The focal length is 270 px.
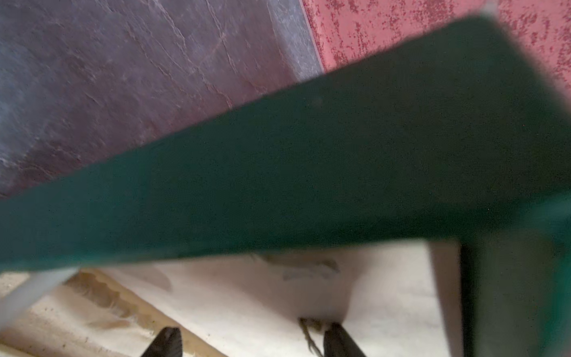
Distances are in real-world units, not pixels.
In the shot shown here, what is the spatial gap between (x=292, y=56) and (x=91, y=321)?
29.6 centimetres

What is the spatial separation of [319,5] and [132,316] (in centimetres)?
36.5

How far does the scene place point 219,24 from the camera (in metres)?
0.233

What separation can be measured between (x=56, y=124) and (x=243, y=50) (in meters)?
0.169

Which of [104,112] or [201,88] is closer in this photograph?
[104,112]

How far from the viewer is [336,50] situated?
0.384 metres

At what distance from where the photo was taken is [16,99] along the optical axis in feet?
0.431

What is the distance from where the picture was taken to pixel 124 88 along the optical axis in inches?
6.93

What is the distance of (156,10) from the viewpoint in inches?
7.40

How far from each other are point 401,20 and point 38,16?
332 millimetres

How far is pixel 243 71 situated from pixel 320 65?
145 mm

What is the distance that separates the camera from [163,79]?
0.197 m

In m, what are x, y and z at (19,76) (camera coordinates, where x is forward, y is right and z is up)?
(0.131, -0.145, 0.052)

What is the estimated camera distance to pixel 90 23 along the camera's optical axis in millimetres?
156

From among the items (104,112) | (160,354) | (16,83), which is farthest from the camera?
(104,112)

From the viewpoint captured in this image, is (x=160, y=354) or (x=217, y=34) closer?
(x=160, y=354)

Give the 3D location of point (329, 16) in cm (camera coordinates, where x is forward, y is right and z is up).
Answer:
(35.3, 5.2, 18.9)

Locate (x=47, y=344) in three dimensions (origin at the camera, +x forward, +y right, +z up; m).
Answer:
(0.109, -0.108, -0.070)

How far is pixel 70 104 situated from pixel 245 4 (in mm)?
176

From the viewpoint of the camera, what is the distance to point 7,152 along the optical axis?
0.130 metres

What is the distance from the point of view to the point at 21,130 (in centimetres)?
13.4

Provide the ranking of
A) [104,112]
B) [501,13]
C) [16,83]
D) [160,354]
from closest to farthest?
[160,354]
[16,83]
[104,112]
[501,13]

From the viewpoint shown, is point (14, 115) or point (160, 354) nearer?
point (160, 354)
